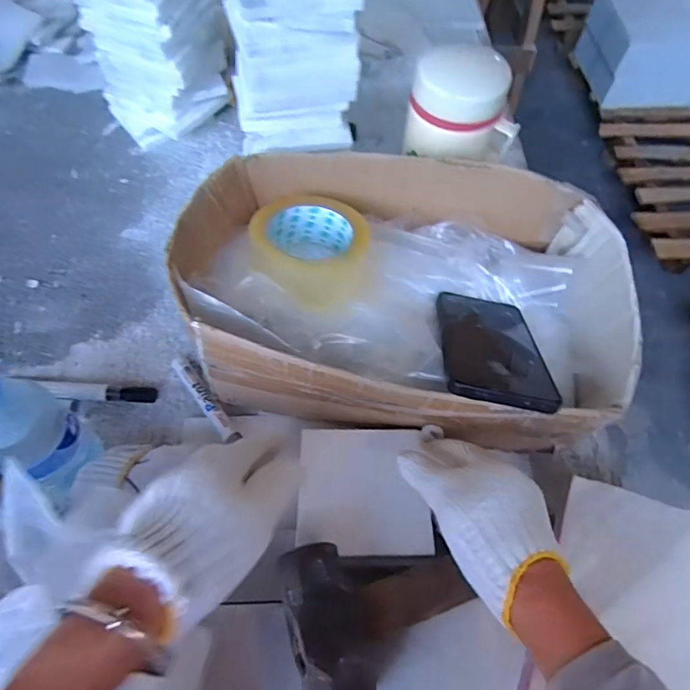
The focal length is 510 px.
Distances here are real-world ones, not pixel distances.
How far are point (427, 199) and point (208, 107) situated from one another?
291 millimetres

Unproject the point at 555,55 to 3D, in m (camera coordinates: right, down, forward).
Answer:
(0.813, -1.118, 1.960)

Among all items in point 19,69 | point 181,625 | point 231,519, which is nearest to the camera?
point 181,625

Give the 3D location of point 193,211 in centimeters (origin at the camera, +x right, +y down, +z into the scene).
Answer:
(-13.4, -11.8, 45.0)

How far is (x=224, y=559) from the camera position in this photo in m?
0.249

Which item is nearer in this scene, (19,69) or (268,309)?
(268,309)

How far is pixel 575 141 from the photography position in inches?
69.09

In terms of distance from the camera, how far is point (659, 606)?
345 millimetres

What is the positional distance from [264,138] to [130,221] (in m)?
0.183

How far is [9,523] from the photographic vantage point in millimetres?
296

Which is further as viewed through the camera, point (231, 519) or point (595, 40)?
point (595, 40)

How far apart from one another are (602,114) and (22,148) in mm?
1769

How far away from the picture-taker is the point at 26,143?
622mm

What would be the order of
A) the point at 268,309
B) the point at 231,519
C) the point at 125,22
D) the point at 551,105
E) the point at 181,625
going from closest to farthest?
the point at 181,625 < the point at 231,519 < the point at 268,309 < the point at 125,22 < the point at 551,105

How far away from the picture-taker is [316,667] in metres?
0.294

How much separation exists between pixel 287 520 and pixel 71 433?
6.90 inches

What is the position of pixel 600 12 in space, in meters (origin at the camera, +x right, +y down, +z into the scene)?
(0.823, -1.072, 1.640)

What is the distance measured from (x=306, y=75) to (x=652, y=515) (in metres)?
0.459

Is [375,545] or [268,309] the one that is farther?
[268,309]

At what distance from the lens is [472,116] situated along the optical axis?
47.3cm

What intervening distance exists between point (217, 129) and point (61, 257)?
247mm

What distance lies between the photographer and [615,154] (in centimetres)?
163.3

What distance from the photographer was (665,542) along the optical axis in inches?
14.24
